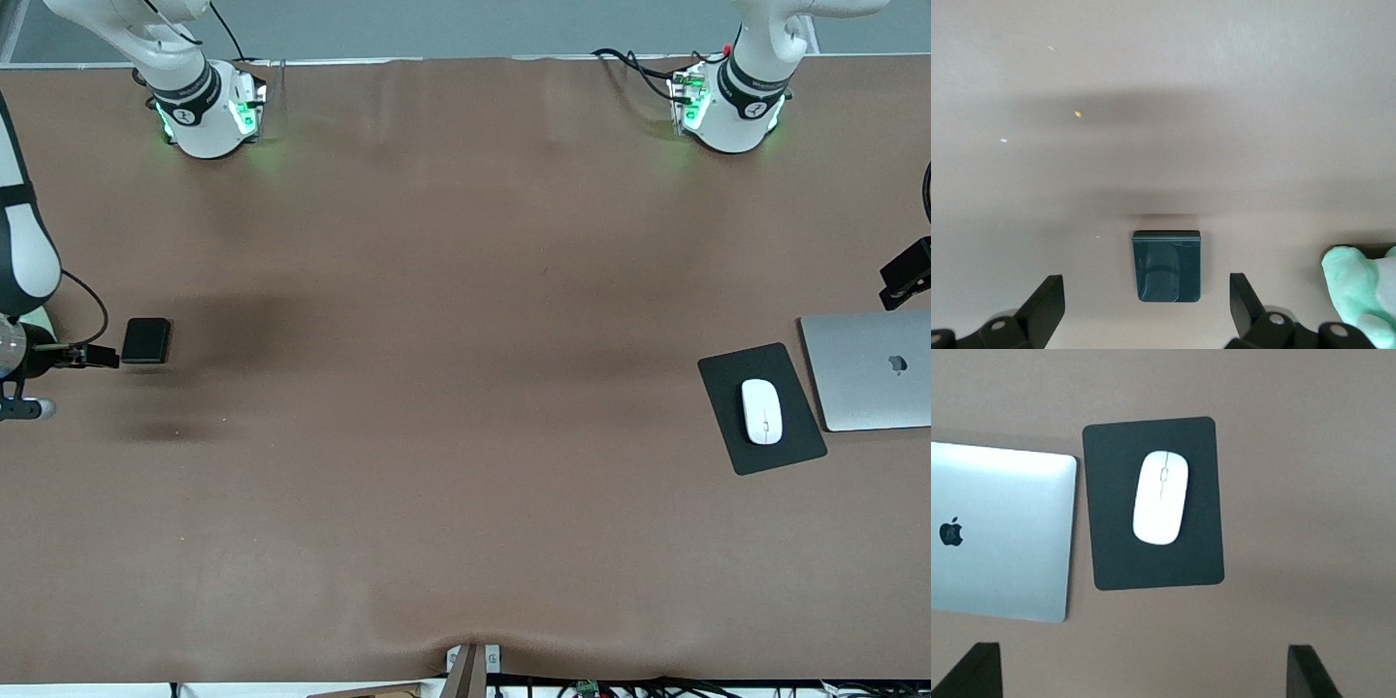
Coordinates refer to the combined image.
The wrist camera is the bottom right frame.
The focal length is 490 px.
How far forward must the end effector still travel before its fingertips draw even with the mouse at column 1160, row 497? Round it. 43 cm.
